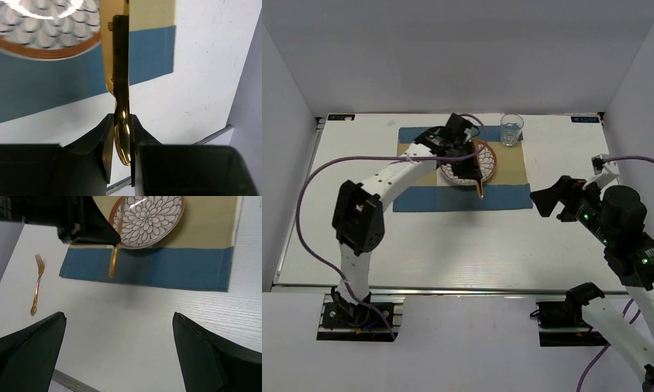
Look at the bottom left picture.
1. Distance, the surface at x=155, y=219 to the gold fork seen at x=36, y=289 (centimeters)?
Roughly 43.3 cm
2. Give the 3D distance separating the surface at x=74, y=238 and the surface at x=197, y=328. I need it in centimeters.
Roughly 26.4 cm
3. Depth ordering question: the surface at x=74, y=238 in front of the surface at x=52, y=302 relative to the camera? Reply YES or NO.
YES
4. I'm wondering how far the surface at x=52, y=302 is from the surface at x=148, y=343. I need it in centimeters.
Roughly 33.5 cm
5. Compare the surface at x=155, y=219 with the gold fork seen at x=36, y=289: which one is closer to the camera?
The surface at x=155, y=219
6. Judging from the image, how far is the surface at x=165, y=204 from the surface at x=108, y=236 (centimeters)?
Roughly 24.5 cm
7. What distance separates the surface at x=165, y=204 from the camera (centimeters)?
Roughly 51.6 cm
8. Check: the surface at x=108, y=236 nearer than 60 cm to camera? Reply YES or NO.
YES
